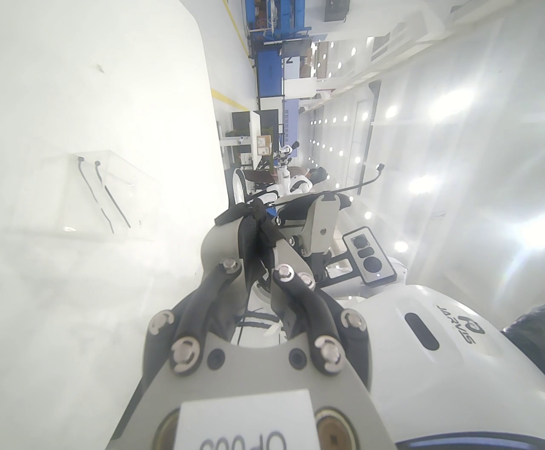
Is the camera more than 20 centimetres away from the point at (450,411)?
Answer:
Yes
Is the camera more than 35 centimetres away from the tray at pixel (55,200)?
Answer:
No
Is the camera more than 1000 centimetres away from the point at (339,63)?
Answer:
No
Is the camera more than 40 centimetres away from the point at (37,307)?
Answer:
No
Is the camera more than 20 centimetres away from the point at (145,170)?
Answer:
Yes
